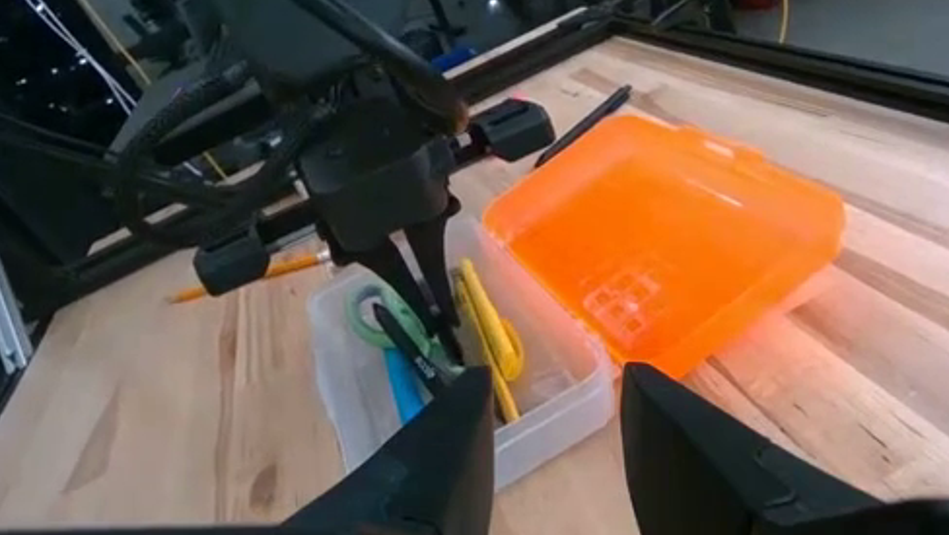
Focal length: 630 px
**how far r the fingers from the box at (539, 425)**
Looks like 6.7 in.

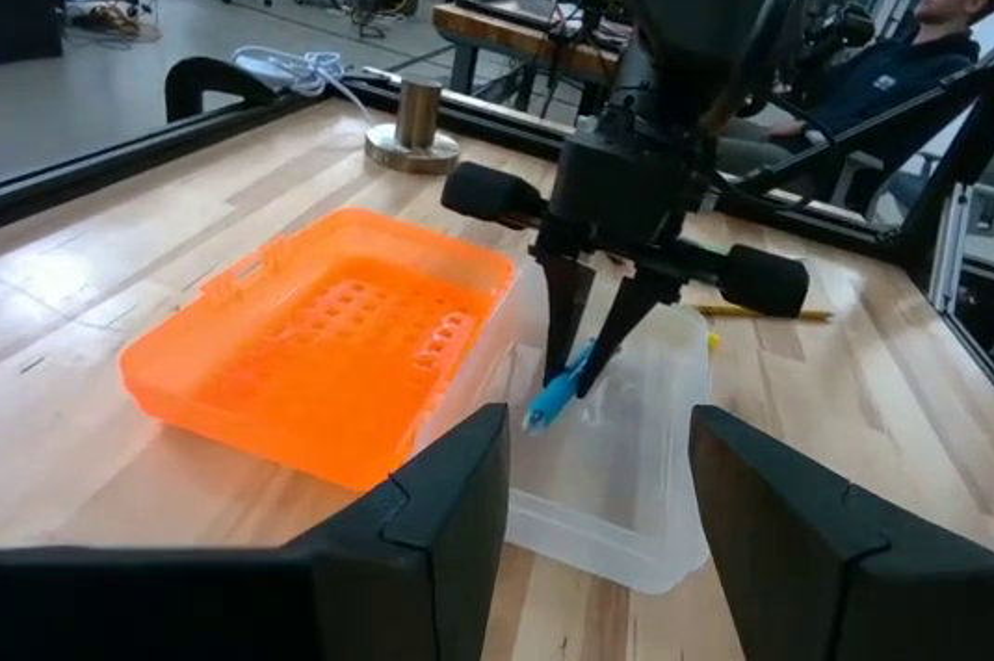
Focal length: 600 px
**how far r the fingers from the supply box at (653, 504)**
Looks like 8.5 in.

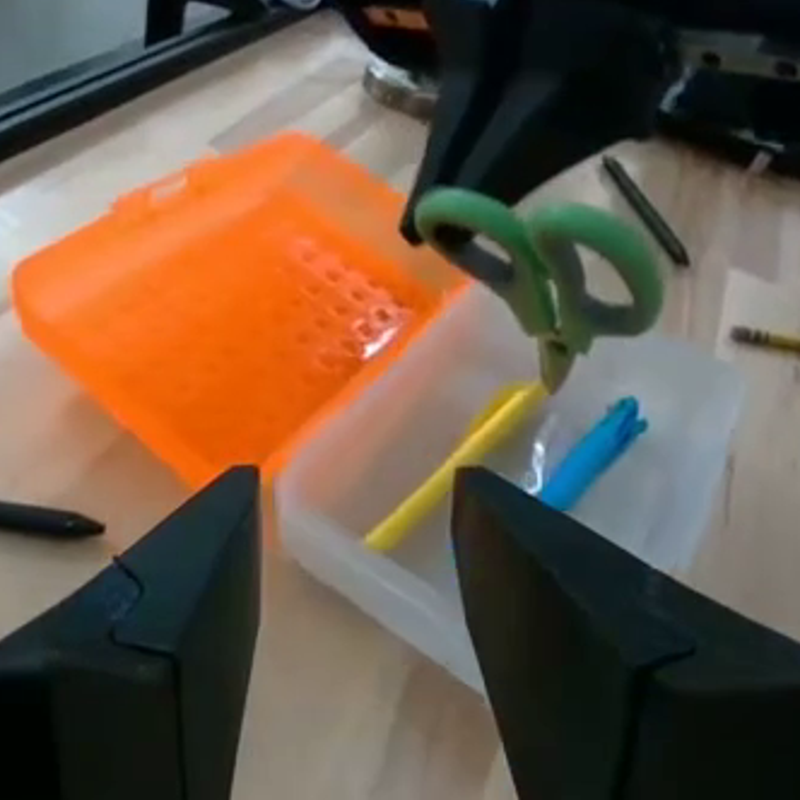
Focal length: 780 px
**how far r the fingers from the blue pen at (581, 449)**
Looks like 10.4 in.

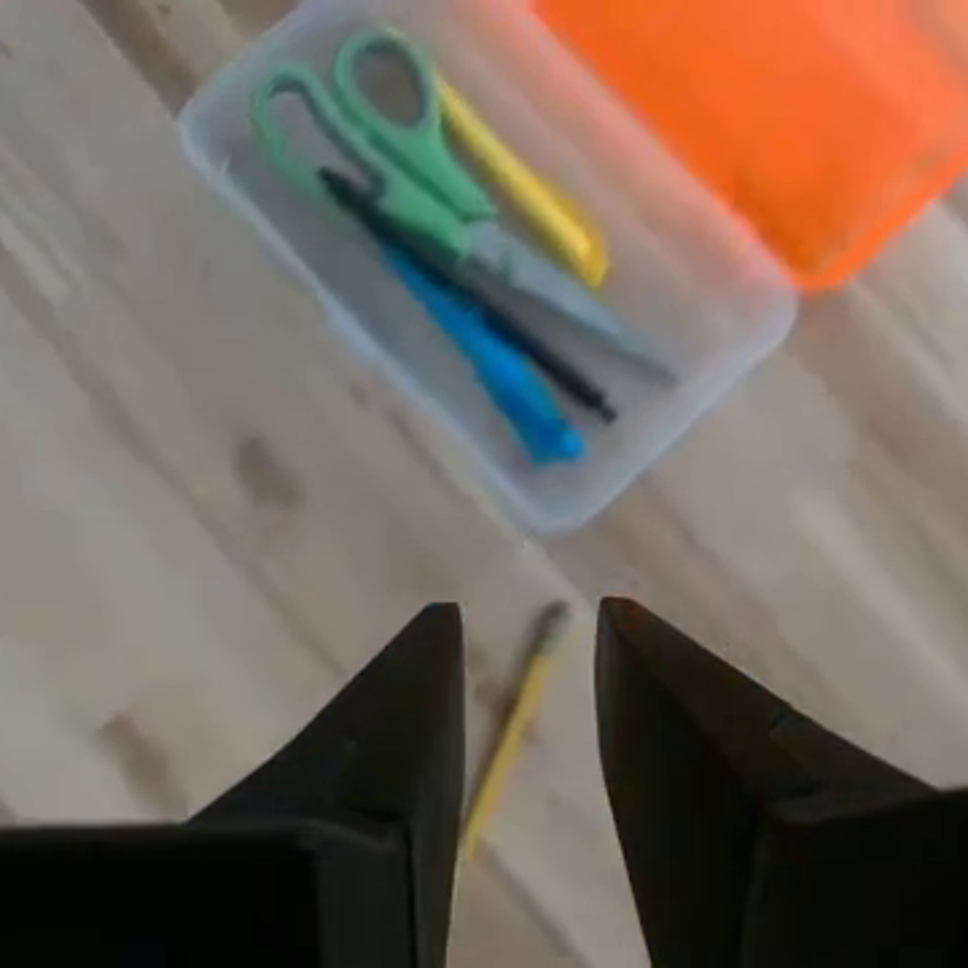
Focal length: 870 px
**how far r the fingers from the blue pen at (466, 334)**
Looks like 9.4 in.

